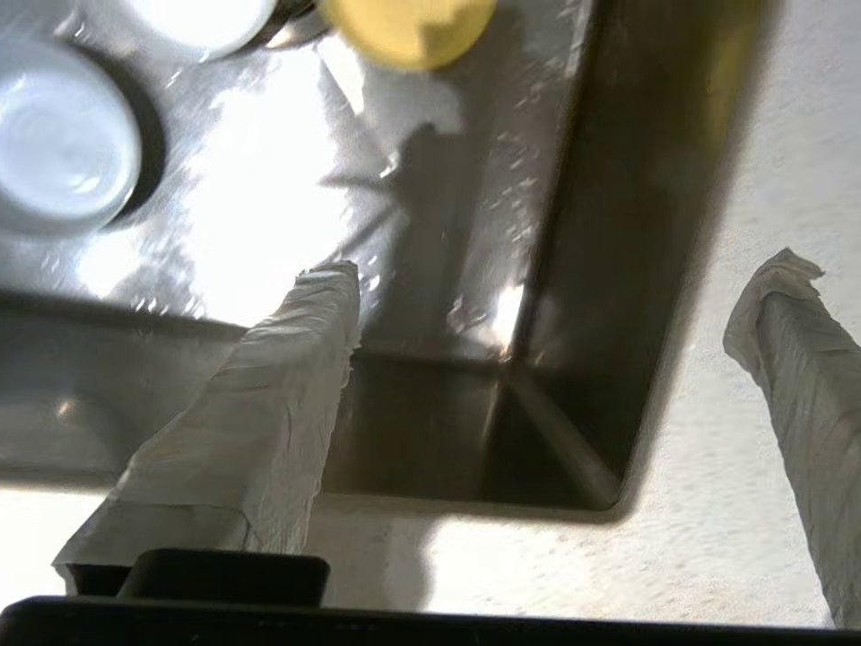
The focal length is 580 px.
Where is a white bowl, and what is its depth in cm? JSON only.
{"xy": [33, 151], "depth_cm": 38.6}
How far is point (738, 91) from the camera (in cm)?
27.7
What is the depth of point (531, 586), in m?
0.304
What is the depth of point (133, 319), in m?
0.422
